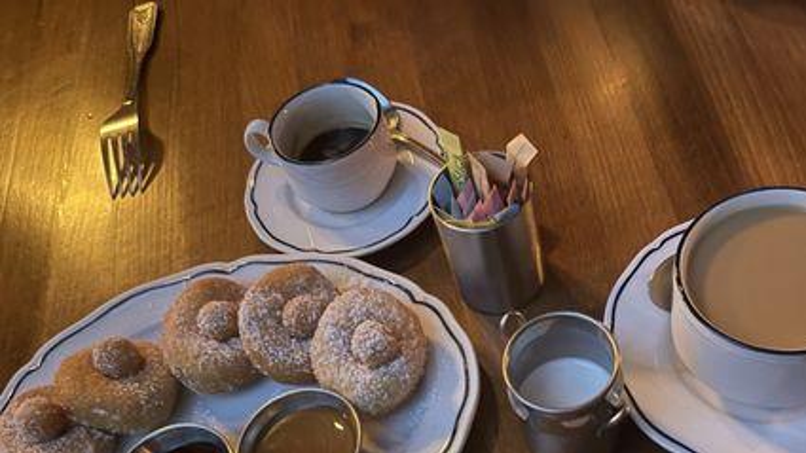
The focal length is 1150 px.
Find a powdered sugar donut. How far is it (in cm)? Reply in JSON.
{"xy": [370, 349], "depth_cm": 57.2}
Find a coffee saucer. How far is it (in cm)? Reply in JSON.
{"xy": [770, 433], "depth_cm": 53.4}
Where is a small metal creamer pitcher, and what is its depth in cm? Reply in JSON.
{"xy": [564, 389], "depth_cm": 55.1}
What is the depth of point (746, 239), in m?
0.534
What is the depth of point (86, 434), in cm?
59.7
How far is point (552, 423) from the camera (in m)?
0.526
